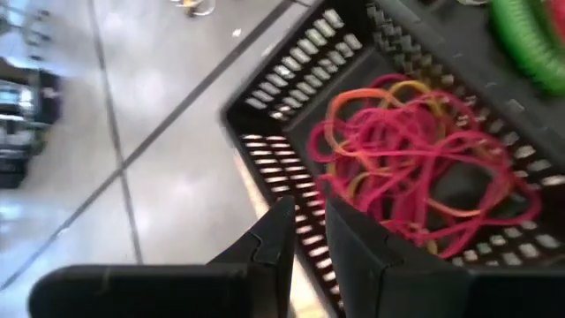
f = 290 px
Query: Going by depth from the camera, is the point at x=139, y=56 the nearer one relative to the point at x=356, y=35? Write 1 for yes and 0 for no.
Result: 0
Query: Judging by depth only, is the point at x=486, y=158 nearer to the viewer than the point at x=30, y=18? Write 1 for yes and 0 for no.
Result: 1
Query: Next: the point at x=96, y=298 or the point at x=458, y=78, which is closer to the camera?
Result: point at x=96, y=298
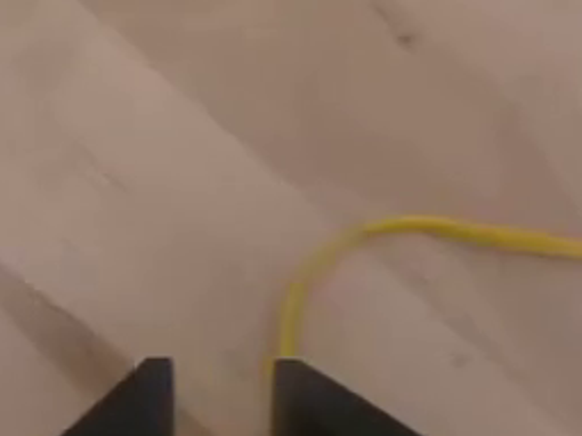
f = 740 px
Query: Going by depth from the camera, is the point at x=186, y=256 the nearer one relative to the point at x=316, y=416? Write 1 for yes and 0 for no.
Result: 0
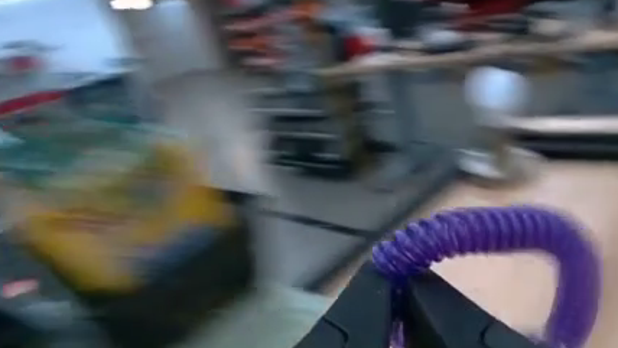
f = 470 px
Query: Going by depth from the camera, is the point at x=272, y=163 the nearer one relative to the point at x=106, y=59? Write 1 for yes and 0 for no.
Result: 1
